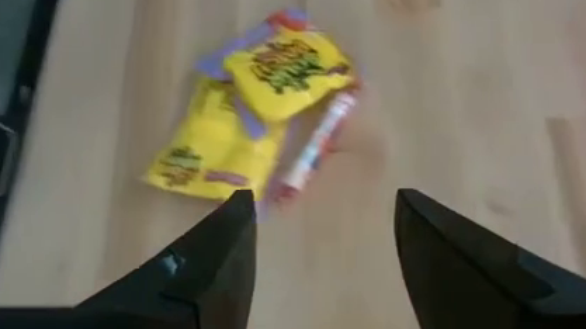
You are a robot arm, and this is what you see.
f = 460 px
1. Tell me if point (155, 49) is nearer to the camera than 10 centimeters.
no
2. Looking at this photo, what's the depth of point (152, 82)? Answer in centimeters.
29.4
3. What's the z-distance of point (106, 132) from the camera? Answer in centimeters.
28.7
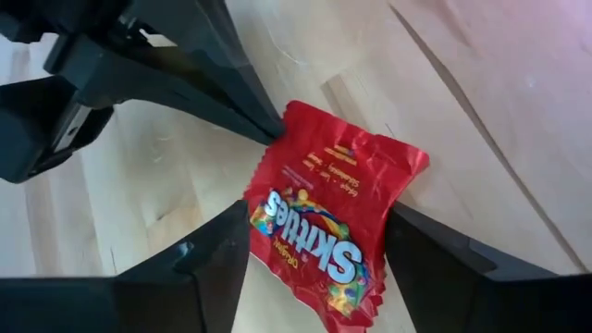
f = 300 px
4. Tell me if point (417, 57) is nearer to the camera than 5 centimeters.
no
5. Looking at this photo, what's the depth of point (497, 41)? Answer in centimeters.
11.2
6. What's the z-distance of point (450, 20) from the camera? Answer in centimeters.
12.1
